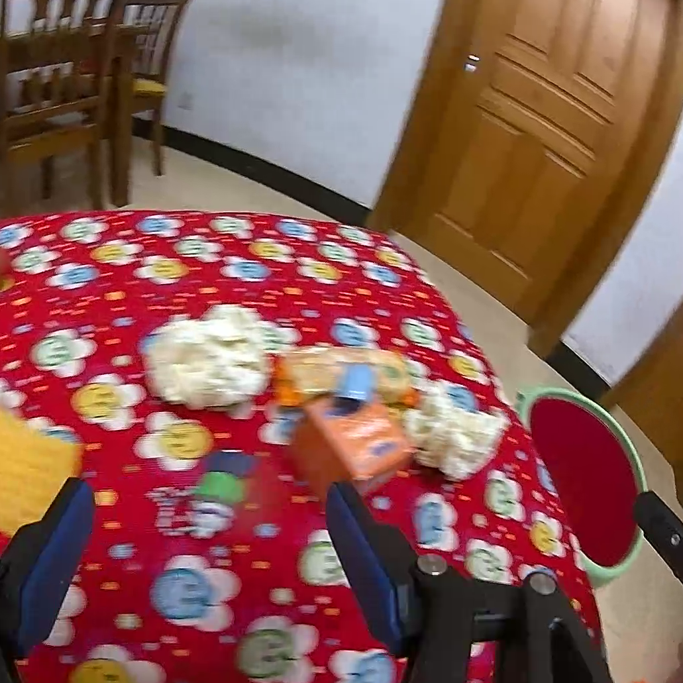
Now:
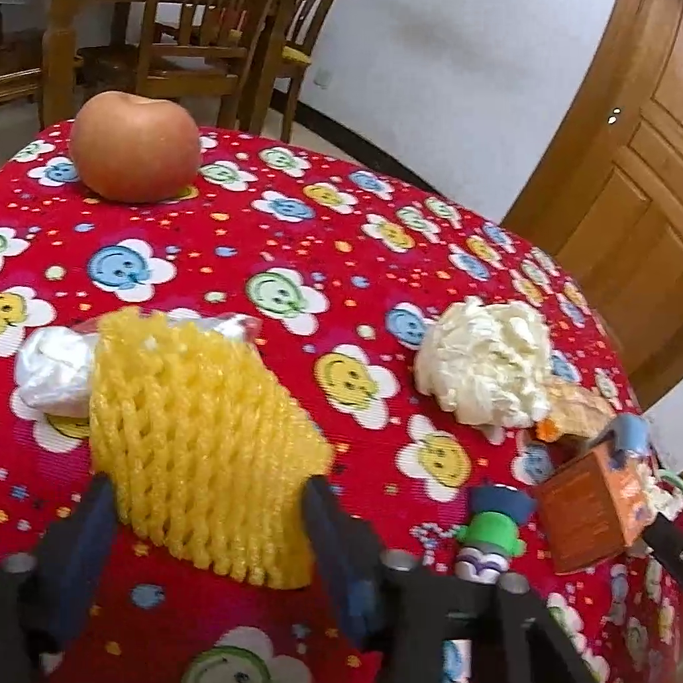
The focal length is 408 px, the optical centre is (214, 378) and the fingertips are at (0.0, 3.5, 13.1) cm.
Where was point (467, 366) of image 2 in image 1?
[176, 368]
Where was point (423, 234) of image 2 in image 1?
[198, 258]
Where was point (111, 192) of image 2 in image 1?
out of view
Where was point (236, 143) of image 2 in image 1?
[46, 226]
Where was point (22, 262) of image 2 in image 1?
out of view
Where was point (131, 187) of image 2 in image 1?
out of view
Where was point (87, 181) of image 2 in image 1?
out of view
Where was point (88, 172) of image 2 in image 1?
out of view
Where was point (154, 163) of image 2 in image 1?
out of view
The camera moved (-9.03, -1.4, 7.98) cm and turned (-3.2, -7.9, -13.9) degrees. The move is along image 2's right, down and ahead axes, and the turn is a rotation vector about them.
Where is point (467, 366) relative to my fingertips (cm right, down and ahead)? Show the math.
Match in image 1: (176, 368)
Lens distortion: too large to triangulate
Depth by eye ≈ 14.4 cm
Right of the camera ≈ 10.3 cm
Down from the camera ≈ -0.5 cm
From the fingertips = (right, down, depth) − fingertips = (10.3, -0.5, 14.4) − (0.0, 3.5, 13.1) = (10.3, -4.0, 1.3) cm
Between the fingers? no
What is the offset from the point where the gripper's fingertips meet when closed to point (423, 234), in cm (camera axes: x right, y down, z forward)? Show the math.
Match in image 1: (198, 258)
Lens distortion: too large to triangulate
Depth by eye ≈ 25.5 cm
Right of the camera ≈ 15.2 cm
Down from the camera ≈ -10.5 cm
From the fingertips = (right, down, depth) − fingertips = (15.2, -10.5, 25.5) − (0.0, 3.5, 13.1) = (15.2, -14.0, 12.4) cm
Between the fingers? no
